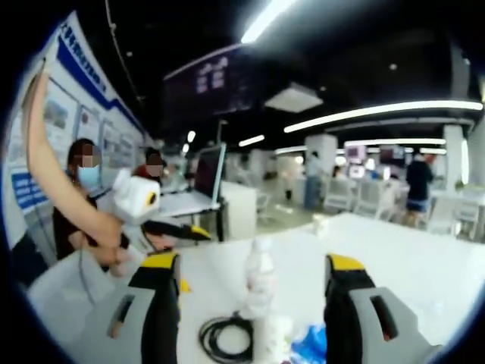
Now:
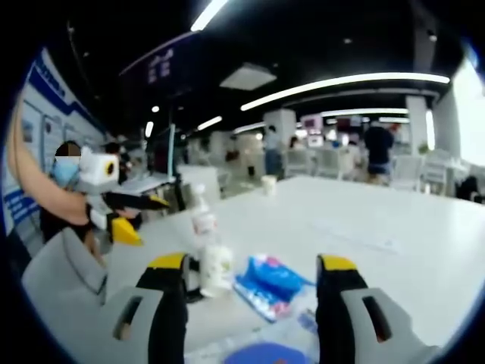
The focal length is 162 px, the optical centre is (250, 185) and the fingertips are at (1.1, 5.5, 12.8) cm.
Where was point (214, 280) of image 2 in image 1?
[276, 356]
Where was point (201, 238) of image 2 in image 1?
[253, 295]
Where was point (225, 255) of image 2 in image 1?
[287, 329]
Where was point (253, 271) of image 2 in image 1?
[312, 340]
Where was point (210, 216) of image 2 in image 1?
[269, 276]
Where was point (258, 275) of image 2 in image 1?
[317, 345]
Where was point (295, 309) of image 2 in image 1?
out of view
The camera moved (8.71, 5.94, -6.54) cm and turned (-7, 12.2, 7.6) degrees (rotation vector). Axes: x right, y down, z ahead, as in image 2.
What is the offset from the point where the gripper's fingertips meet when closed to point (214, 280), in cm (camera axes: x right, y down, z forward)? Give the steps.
Match in image 1: (276, 356)
Lens distortion: too large to triangulate
Depth by eye: about 21.9 cm
Right of the camera: about -5.6 cm
Down from the camera: about 15.2 cm
Offset = (right, down, depth) - fingertips = (-5.6, 15.2, 21.9) - (1.1, 5.5, 12.8) = (-6.7, 9.7, 9.1) cm
Between the fingers? no
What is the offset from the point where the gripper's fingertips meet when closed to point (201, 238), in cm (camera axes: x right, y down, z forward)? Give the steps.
Match in image 1: (253, 295)
Lens distortion: too large to triangulate
Depth by eye: about 34.6 cm
Right of the camera: about -11.1 cm
Down from the camera: about 12.3 cm
Offset = (right, down, depth) - fingertips = (-11.1, 12.3, 34.6) - (1.1, 5.5, 12.8) = (-12.2, 6.8, 21.8) cm
Between the fingers? no
